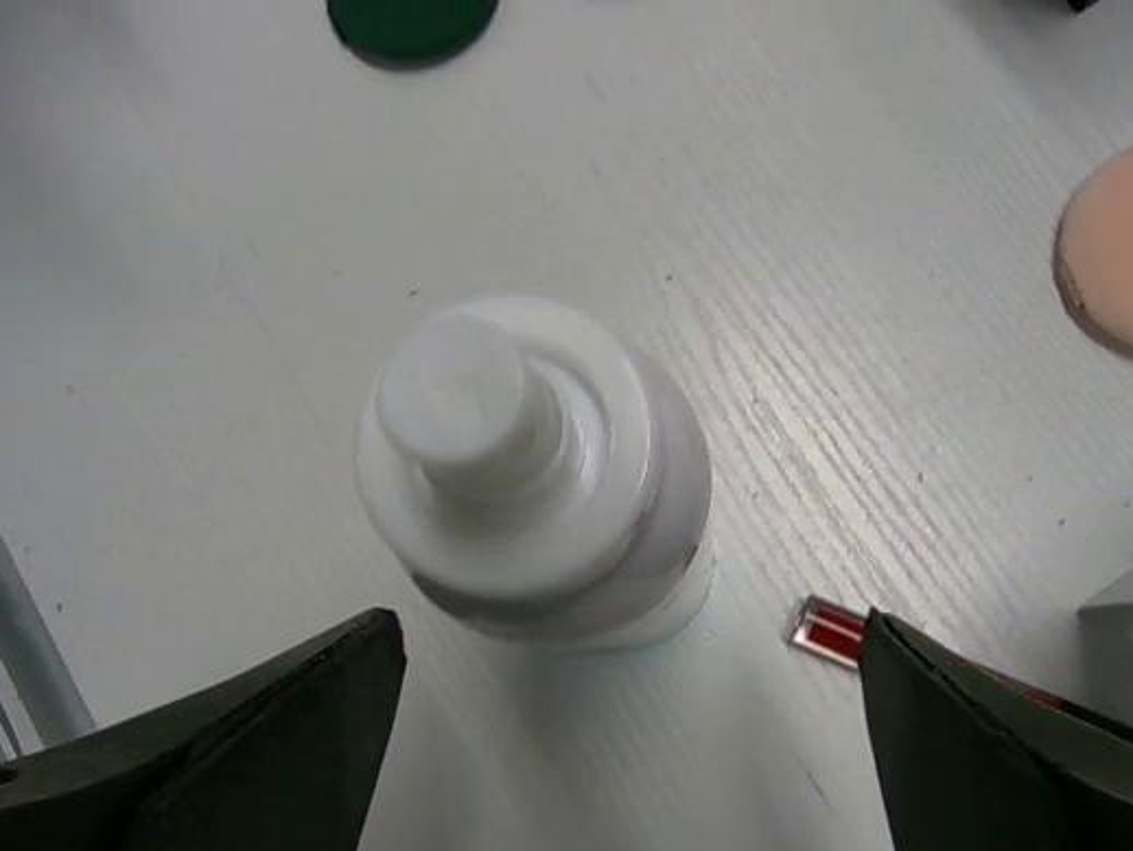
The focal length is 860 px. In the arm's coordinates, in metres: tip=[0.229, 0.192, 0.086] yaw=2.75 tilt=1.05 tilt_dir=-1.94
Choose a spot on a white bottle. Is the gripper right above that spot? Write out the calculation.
White bottle: at (536, 480)
Where the gripper would land: (629, 633)
Offset right in the image ≈ -0.004 m
Offset up in the image ≈ 0.011 m
Image right, in the arm's axes = (cos(yaw), sin(yaw)) = (cos(2.75), sin(2.75)) = (-0.924, 0.382)
Image up, in the arm's axes = (-sin(yaw), cos(yaw)) = (-0.382, -0.924)
Move = offset right × image right + offset up × image up = -0.004 × (-0.924, 0.382) + 0.011 × (-0.382, -0.924) = (-0.001, -0.012) m
Target = tip + move = (0.229, 0.192) + (-0.001, -0.012) = (0.228, 0.180) m
Length of the move = √((-0.001)² + (-0.012)²) = 0.012 m
Lined up (within 0.02 m)? 0.012 < 0.02, so yes
